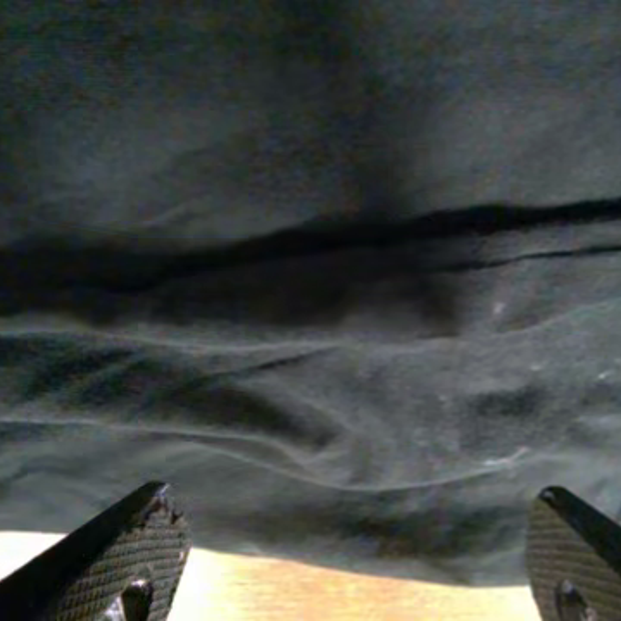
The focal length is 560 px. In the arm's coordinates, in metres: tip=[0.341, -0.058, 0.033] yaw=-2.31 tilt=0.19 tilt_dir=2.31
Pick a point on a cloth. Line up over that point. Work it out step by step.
Cloth: at (368, 266)
Spot straight below the gripper: (357, 352)
Gap right in the picture ≈ 0.003 m
Gap up in the picture ≈ 0.024 m
Picture right, in the arm's axes = (cos(yaw), sin(yaw)) = (cos(-2.31), sin(-2.31)) = (-0.674, -0.739)
Picture up, in the arm's axes = (-sin(yaw), cos(yaw)) = (0.739, -0.674)
Move = gap right · picture right + gap up · picture up = 0.003 · (-0.674, -0.739) + 0.024 · (0.739, -0.674) = (0.016, -0.018) m
New position = tip + move = (0.341, -0.058) + (0.016, -0.018) = (0.357, -0.076) m
Length of the move = √(0.016² + (-0.018)²) = 0.024 m
Lined up before the move (within 0.02 m)? 0.024 ≥ 0.02, so no
